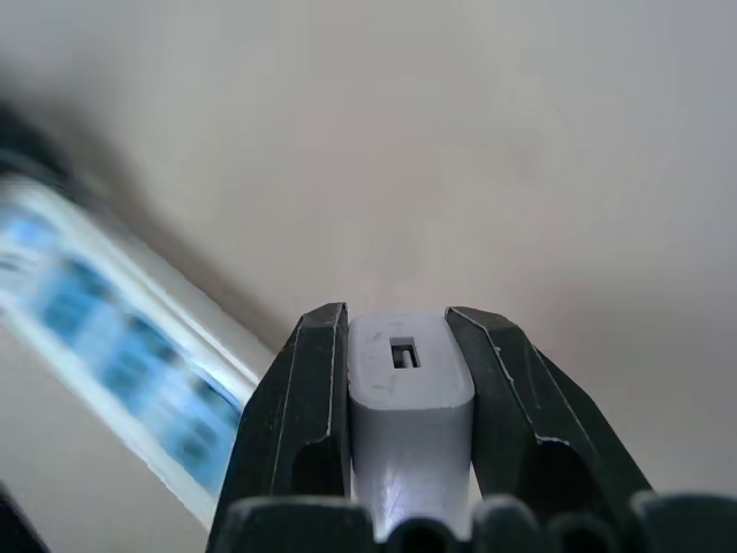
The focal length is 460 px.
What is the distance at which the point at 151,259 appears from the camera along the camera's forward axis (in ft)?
0.724

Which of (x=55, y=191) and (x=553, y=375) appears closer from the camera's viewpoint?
(x=553, y=375)

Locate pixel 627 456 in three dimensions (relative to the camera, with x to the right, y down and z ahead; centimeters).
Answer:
(3.6, 2.5, 6.2)

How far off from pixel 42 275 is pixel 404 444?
211mm

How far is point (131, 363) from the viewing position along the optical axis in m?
0.196

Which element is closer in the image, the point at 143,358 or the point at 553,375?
the point at 553,375

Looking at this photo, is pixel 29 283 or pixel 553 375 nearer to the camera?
pixel 553 375

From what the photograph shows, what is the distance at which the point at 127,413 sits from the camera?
0.191 metres

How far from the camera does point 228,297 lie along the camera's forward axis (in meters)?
0.215

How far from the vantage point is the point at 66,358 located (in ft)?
0.665

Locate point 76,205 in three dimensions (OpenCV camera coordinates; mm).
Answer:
(-144, -36, 227)

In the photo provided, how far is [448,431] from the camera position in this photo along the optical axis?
7.5 centimetres

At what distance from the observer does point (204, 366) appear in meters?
0.189

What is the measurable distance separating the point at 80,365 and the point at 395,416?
7.25 inches

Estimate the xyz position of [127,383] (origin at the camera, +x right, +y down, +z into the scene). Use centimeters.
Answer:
(-10.1, 4.6, 19.4)

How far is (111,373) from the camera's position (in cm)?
19.7

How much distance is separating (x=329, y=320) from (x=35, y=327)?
0.628ft

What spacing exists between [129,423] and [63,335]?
53 mm

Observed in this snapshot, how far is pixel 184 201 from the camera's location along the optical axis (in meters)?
0.228
